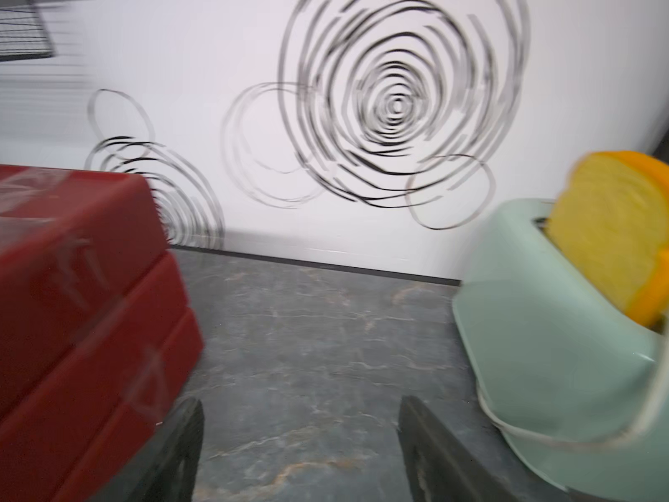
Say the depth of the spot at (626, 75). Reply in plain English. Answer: The spot at (626, 75) appears at a camera distance of 368 millimetres.
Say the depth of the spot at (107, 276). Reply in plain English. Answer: The spot at (107, 276) appears at a camera distance of 194 millimetres.
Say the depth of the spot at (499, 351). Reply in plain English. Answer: The spot at (499, 351) appears at a camera distance of 301 millimetres.
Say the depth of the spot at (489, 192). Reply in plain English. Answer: The spot at (489, 192) appears at a camera distance of 458 millimetres.
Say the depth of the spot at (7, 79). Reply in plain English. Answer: The spot at (7, 79) appears at a camera distance of 446 millimetres.
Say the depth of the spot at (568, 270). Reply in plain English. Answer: The spot at (568, 270) appears at a camera distance of 246 millimetres.
